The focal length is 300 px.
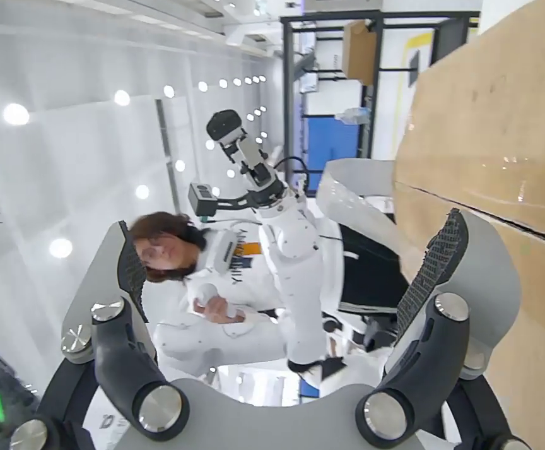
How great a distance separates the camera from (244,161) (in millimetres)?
477

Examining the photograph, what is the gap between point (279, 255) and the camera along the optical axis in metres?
0.577

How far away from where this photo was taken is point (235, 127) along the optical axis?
19.04 inches

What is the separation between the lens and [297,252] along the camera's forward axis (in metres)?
0.562
